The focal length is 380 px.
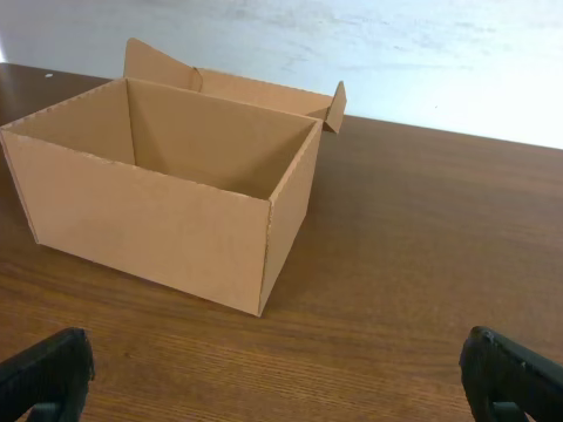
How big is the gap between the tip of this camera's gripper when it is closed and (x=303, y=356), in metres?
0.170

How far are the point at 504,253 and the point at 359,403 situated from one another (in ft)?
0.720

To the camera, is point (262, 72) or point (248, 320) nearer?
point (248, 320)

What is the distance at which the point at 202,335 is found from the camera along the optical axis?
0.843 feet

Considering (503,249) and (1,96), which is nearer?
(503,249)

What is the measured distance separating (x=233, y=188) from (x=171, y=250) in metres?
0.131

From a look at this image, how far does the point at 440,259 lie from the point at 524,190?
0.654 feet

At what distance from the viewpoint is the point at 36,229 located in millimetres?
295

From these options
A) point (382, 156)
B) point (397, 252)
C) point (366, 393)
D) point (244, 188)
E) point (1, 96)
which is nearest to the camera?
point (366, 393)

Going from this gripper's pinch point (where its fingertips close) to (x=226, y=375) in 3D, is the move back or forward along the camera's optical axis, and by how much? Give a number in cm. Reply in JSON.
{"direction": "forward", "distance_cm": 14.2}

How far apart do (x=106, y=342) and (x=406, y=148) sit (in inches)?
16.71

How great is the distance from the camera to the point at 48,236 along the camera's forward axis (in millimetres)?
295

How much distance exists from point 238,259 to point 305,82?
0.402m

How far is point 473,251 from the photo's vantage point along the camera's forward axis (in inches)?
13.90

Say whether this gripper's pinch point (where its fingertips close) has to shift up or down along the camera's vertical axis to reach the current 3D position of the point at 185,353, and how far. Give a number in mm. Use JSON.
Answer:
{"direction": "down", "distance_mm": 58}

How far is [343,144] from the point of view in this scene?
1.648 feet

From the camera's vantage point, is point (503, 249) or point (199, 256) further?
point (503, 249)

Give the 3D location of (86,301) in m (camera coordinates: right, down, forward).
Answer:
(-0.139, 0.065, 0.270)

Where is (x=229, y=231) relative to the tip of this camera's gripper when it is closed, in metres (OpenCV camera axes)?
(-0.031, -0.021, 0.139)

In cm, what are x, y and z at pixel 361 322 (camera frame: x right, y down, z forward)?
(5.9, 8.2, 27.8)

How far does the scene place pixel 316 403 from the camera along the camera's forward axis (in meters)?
0.228

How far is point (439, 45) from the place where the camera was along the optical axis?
51.5 cm

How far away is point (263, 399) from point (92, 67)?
0.593 m

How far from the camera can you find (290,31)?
53.4 centimetres

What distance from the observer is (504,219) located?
1.312ft

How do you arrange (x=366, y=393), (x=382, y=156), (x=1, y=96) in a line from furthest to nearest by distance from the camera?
(x=1, y=96) > (x=382, y=156) > (x=366, y=393)

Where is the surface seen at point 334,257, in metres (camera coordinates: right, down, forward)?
(0.046, 0.040, 0.330)
